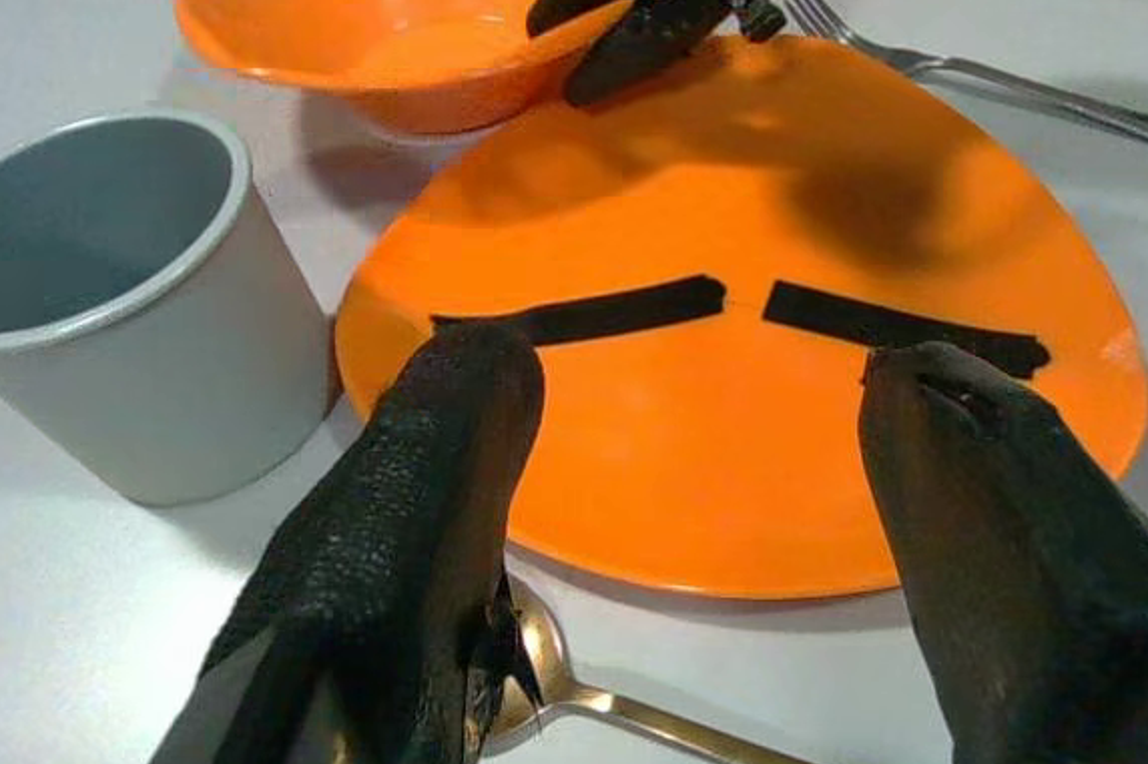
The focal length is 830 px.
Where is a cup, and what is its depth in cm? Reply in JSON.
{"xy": [155, 323], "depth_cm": 18.8}
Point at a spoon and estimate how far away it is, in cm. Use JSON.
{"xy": [566, 694], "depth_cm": 19.7}
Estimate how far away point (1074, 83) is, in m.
0.336
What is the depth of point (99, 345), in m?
0.185
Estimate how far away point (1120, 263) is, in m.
0.273
